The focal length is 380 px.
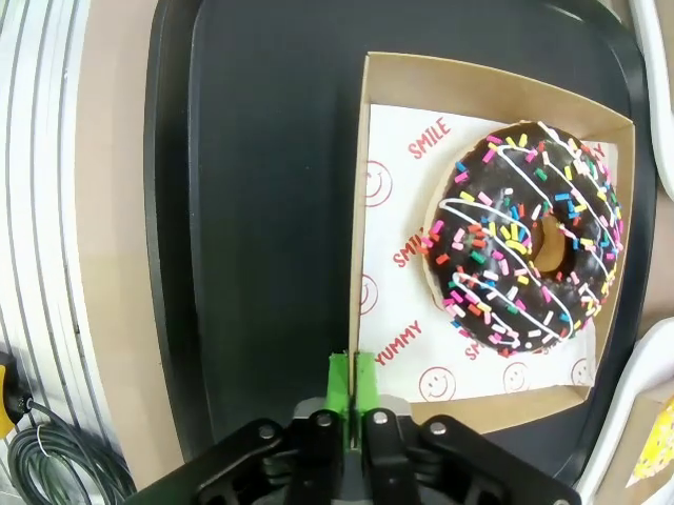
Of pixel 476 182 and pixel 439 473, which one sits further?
pixel 476 182

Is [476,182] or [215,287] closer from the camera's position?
[476,182]

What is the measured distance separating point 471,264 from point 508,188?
0.03m

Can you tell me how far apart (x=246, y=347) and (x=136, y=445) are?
8.4cm

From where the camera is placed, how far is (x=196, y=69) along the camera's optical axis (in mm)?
132

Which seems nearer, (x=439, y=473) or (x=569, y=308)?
(x=439, y=473)

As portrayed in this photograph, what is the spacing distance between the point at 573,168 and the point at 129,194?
173 millimetres

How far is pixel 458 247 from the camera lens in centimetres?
12.6

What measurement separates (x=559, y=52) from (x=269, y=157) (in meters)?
0.16

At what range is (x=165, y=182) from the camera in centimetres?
13.2

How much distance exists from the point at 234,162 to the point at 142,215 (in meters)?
0.04

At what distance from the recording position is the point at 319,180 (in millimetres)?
150

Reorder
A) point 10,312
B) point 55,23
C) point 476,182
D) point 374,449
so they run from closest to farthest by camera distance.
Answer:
point 374,449, point 476,182, point 55,23, point 10,312

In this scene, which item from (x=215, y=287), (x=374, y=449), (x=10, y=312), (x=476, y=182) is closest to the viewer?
(x=374, y=449)

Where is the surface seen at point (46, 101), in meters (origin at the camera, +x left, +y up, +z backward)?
(0.237, 0.130, -0.225)

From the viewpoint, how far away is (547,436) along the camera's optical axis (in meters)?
0.20

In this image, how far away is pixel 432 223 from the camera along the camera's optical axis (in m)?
0.13

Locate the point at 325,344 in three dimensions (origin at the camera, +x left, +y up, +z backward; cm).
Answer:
(0.5, -3.7, -16.4)

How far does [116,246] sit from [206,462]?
100mm

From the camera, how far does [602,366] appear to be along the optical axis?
0.655 feet

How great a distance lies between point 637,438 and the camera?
211 mm

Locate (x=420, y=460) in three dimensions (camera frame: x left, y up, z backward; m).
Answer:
(-0.022, -0.053, -0.090)

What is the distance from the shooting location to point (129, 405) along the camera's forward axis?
0.15 metres
